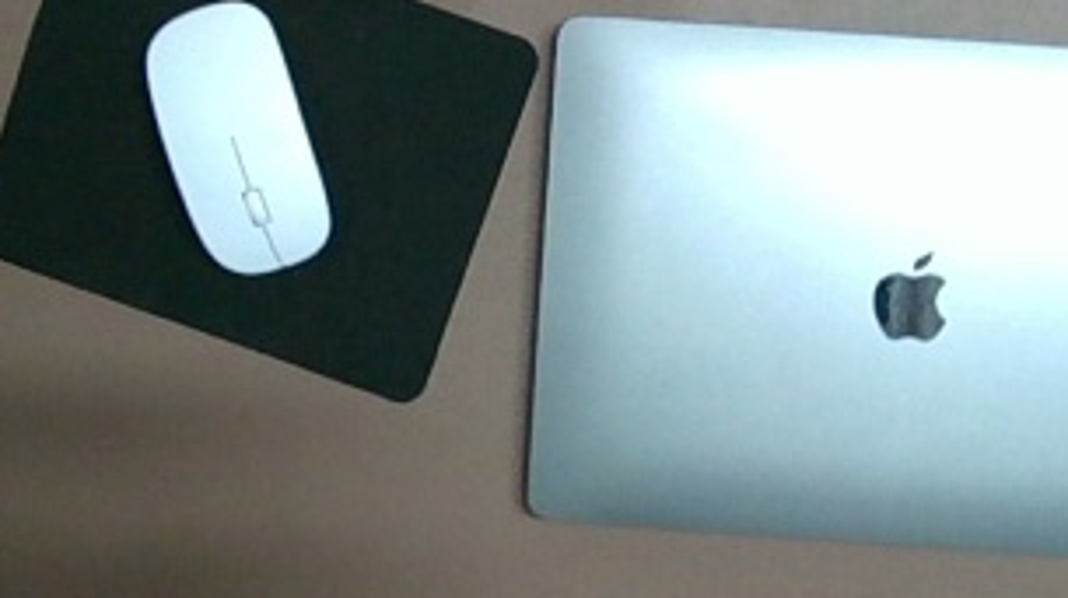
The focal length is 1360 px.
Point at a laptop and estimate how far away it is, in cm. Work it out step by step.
Location: (884, 288)
Opposite edges: (894, 544), (928, 41)
Span in the image = sqrt((928 - 894)^2 + (544 - 41)^2) = 504 px
True span: about 20.9 cm
Depth = focal length * true span / span in the image = 1360 * 20.9 / 504 = 56.4 cm
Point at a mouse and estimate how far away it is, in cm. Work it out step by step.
Location: (222, 96)
Opposite edges: (195, 7), (277, 271)
Span in the image = sqrt((277 - 195)^2 + (271 - 7)^2) = 276 px
True span: about 11.2 cm
Depth = focal length * true span / span in the image = 1360 * 11.2 / 276 = 55.2 cm
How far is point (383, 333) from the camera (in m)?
0.58
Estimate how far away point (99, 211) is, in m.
0.57
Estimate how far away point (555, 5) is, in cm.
56.1
